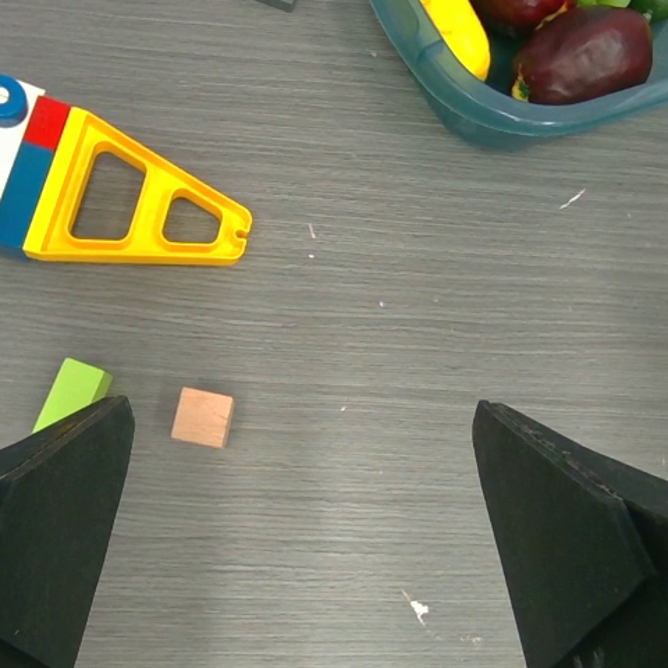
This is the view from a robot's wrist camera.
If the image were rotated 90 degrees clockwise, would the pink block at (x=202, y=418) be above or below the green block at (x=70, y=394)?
Below
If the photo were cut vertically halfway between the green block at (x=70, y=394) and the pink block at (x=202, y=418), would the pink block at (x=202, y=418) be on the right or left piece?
Right
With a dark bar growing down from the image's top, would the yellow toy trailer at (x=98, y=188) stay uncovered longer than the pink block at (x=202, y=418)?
No
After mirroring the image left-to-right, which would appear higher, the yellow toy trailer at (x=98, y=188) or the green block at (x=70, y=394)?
The yellow toy trailer
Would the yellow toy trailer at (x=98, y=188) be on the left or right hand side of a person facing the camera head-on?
Right
